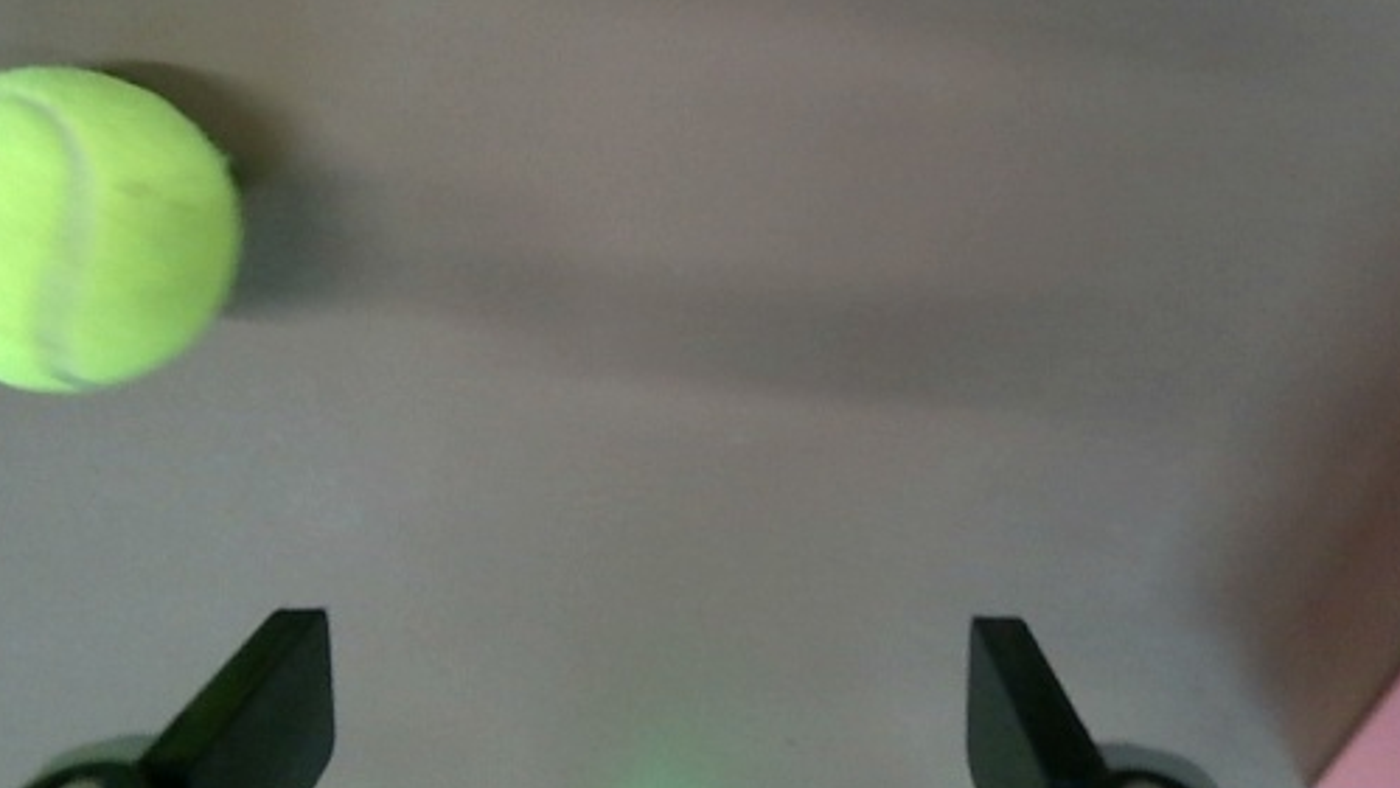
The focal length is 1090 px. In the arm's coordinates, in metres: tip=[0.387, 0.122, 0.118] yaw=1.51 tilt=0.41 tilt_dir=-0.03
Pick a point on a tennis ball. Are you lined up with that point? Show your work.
Tennis ball: pixel (46, 211)
Going straight down, the gripper lands at: (673, 244)
Offset right in the picture ≈ -0.118 m
Offset up in the picture ≈ 0.036 m
Picture right, in the arm's axes = (cos(yaw), sin(yaw)) = (cos(1.51), sin(1.51)) = (0.061, 0.998)
Picture up, in the arm's axes = (-sin(yaw), cos(yaw)) = (-0.998, 0.061)
Move = offset right × picture right + offset up × picture up = -0.118 × (0.061, 0.998) + 0.036 × (-0.998, 0.061) = (-0.043, -0.116) m
Goal = tip + move = (0.387, 0.122) + (-0.043, -0.116) = (0.344, 0.006) m
Length of the move = √((-0.043)² + (-0.116)²) = 0.124 m
Lined up (within 0.02 m)? 0.124 ≥ 0.02, so no
